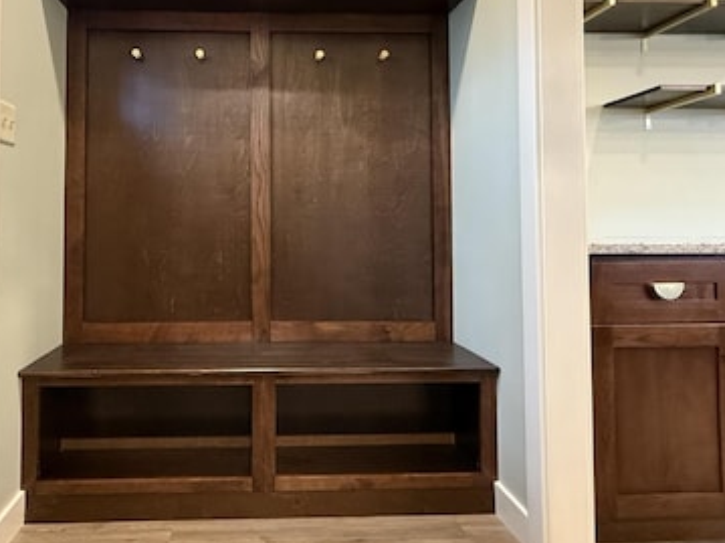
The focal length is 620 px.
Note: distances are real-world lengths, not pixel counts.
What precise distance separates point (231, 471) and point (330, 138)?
129cm

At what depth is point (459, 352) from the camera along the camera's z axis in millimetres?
2348

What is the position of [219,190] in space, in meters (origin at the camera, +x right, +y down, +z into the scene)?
(-0.57, -0.32, 2.37)

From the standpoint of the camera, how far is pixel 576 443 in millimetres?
1826

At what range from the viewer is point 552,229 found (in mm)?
1756

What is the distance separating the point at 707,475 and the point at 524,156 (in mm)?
1063

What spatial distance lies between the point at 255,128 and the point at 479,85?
86 centimetres

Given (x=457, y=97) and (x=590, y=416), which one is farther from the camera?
(x=457, y=97)

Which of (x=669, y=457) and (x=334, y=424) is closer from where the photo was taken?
(x=669, y=457)

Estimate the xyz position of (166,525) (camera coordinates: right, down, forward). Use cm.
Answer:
(-63, 80, 198)

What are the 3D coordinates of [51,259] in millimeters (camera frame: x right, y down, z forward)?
(-1122, -43, 2092)

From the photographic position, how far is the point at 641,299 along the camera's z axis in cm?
193

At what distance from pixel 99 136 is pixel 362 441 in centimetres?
155

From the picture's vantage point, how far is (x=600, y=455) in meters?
1.93

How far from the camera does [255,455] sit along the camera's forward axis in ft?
6.71

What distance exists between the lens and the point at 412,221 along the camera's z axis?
2508 mm

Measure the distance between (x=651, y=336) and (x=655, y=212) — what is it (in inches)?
30.5

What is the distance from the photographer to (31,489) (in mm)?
1905

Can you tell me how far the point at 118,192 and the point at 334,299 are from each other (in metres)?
0.95

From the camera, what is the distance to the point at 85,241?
2.26 metres

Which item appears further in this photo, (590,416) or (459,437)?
(459,437)
